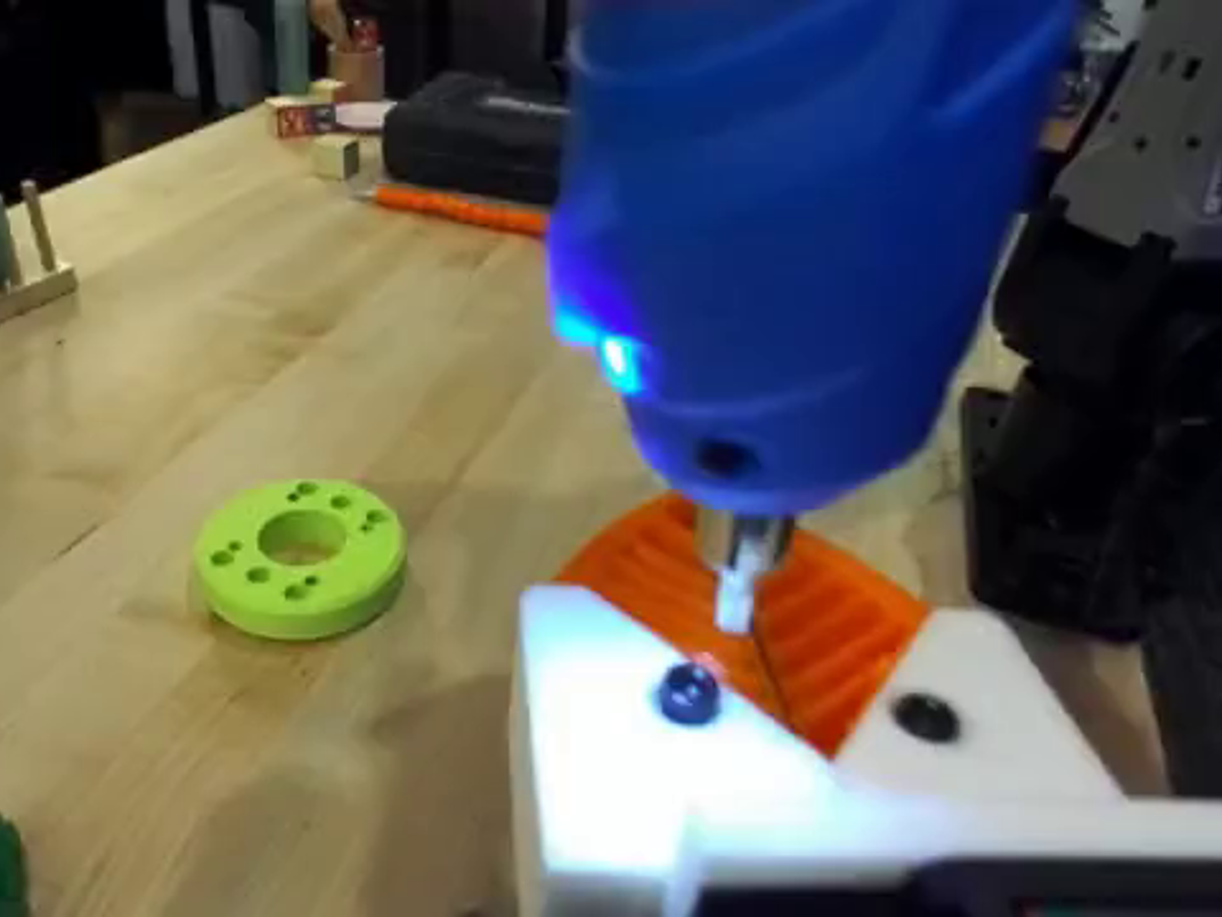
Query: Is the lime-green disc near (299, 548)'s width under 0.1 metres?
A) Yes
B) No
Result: A)
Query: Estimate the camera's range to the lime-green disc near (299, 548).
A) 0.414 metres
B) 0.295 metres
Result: A)
